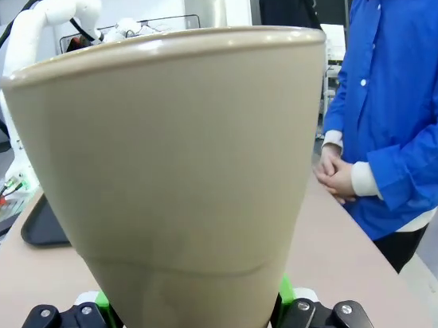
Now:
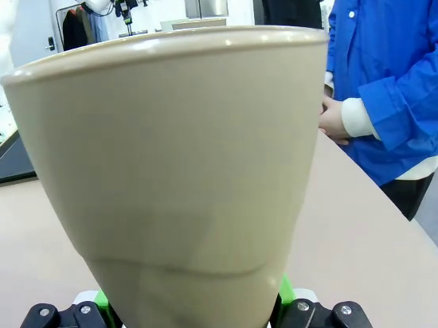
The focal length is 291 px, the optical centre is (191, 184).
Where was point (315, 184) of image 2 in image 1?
[335, 256]
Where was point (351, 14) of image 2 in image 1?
[363, 82]
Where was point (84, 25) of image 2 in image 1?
hidden
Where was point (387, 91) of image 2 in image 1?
[392, 159]
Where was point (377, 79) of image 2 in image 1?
[384, 146]
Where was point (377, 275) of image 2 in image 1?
out of view
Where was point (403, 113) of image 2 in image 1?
[405, 180]
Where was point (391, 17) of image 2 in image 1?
[399, 90]
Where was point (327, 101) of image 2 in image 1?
[338, 163]
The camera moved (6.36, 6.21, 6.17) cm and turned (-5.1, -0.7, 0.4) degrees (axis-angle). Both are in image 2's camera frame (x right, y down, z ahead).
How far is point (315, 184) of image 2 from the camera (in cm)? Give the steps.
In image 1: (335, 256)
Lens distortion: too large to triangulate
Depth by eye: about 28.6 cm
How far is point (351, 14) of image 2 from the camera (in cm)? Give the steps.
In image 1: (363, 82)
Lens distortion: too large to triangulate
Depth by eye: about 43.7 cm
